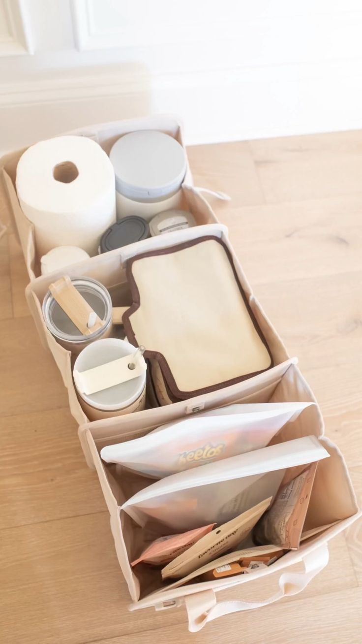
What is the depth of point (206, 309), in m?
0.805
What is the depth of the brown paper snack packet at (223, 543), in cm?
74.6
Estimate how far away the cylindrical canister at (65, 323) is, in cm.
81.9
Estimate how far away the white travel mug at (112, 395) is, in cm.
75.4
